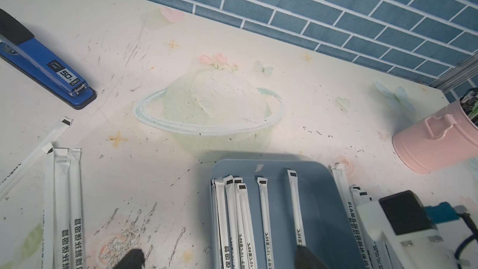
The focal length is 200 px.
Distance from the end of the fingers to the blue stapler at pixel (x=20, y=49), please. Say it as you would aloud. Thirteen inches.
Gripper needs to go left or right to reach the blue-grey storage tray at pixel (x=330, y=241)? Right.
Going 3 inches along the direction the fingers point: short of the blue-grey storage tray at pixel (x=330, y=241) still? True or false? True.
